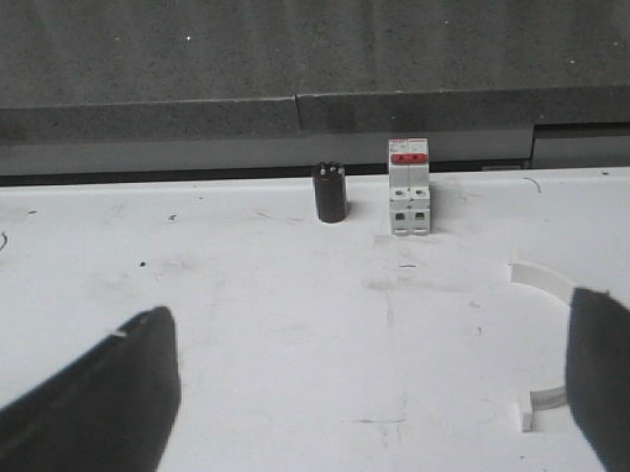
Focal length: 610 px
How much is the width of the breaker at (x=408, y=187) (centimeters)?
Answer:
3.4 centimeters
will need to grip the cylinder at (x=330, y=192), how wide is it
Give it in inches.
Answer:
1.1 inches
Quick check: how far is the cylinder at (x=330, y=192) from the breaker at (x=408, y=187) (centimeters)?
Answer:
7.1 centimeters
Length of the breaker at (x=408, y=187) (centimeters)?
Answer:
8.4 centimeters
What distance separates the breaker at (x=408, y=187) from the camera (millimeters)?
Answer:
528 millimeters
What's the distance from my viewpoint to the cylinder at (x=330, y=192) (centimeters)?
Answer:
54.7 centimeters
